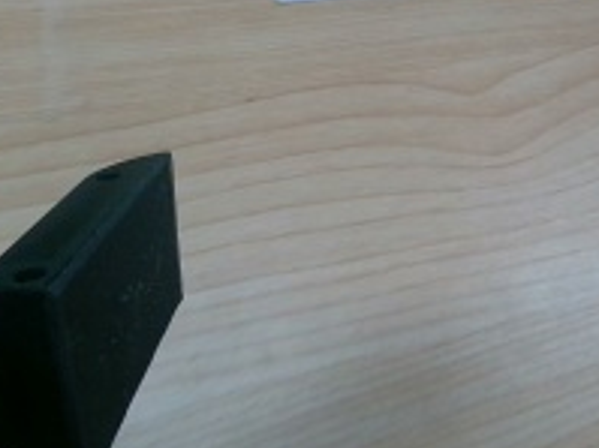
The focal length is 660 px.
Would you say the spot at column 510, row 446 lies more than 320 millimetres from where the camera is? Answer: No
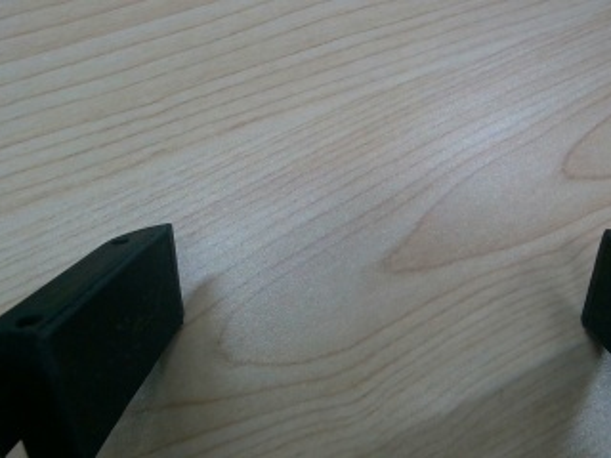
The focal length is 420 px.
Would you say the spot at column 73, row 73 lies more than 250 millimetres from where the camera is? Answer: No
